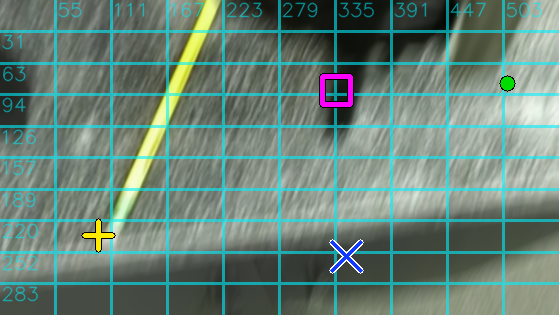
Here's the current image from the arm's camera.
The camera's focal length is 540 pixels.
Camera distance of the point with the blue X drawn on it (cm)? 48.0 cm
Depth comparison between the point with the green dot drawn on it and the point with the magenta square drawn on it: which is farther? The point with the green dot drawn on it
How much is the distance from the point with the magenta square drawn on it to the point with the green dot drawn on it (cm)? 19.5 cm
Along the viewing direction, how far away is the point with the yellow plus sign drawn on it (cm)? 26.2 cm
